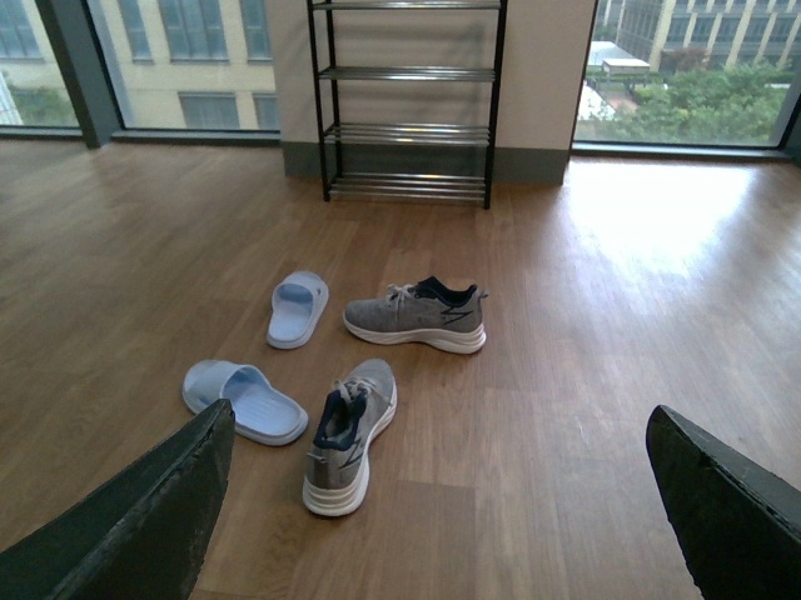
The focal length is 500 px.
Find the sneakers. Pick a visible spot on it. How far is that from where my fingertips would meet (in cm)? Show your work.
Where the fingertips would meet: pixel (440, 417), depth ≈ 10.0 cm
Sneakers: pixel (417, 314), depth ≈ 88.2 cm
Ahead = object depth - fingertip depth = 88.2 - 10.0 = 78.2 cm
Right of the fingertips ≈ 2.1 cm
Down from the fingertips ≈ -0.8 cm
Total distance = sqrt(ahead^2 + right^2 + down^2) = sqrt(78.2^2 + 2.1^2 + (-0.8)^2) = 78.2 cm
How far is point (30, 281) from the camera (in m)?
1.12
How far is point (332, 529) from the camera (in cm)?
62.0
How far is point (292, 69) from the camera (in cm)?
151.2
